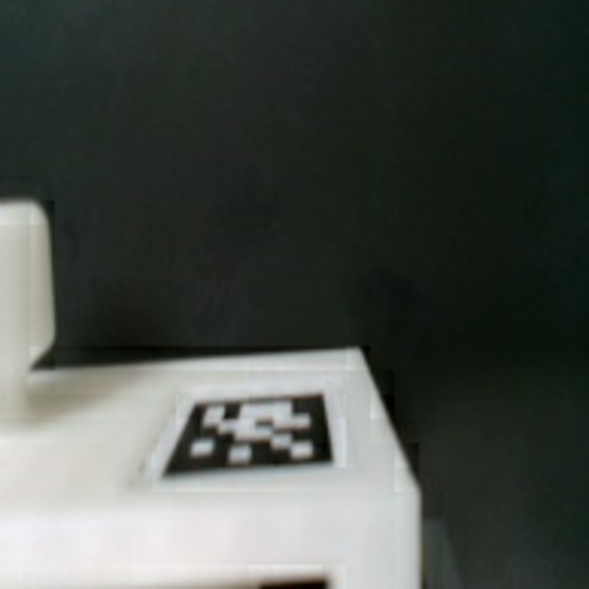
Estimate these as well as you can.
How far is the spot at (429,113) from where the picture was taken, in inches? 3.5 inches
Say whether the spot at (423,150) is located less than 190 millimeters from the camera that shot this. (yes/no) Yes
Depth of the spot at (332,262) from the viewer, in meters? 0.092 meters
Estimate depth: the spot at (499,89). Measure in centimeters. 8.8 centimeters
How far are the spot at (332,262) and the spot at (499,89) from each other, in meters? 0.035 meters
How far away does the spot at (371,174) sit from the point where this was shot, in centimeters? 8.9 centimeters
